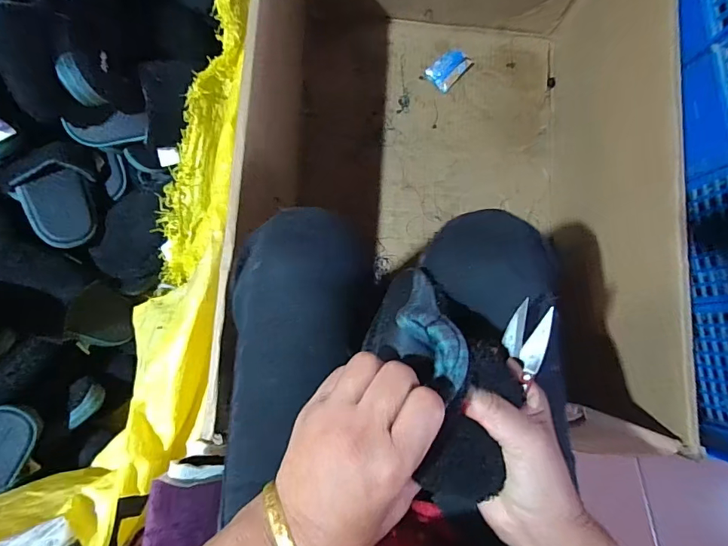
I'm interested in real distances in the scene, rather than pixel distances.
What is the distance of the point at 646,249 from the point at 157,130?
0.627 metres

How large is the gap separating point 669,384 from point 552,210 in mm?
370

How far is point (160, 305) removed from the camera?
636mm

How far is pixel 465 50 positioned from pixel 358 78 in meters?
0.207

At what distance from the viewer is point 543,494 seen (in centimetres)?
25.3

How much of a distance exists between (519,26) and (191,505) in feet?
2.956

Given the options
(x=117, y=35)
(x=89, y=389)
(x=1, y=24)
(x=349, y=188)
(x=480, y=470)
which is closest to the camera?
(x=480, y=470)

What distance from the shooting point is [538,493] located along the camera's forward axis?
0.252 metres

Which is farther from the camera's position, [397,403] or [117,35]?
[117,35]

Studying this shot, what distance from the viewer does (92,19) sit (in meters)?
0.557

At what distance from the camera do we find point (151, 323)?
2.052 ft

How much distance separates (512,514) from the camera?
0.268 m

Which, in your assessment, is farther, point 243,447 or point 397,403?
point 243,447

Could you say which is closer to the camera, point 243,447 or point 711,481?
point 243,447

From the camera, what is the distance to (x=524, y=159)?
2.564 feet

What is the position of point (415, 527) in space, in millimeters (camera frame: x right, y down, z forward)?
(41, 204, 348)

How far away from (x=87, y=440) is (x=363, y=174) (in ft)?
1.988

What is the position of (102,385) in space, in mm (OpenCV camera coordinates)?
(-404, 174, 671)

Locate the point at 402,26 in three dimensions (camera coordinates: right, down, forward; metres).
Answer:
(0.070, -0.454, 0.801)

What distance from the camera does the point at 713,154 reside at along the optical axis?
51.6 cm

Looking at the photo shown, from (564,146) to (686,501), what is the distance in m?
1.476

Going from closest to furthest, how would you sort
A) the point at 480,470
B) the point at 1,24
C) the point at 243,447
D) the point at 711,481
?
the point at 480,470 < the point at 243,447 < the point at 1,24 < the point at 711,481

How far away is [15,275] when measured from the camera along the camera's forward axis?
0.585 meters
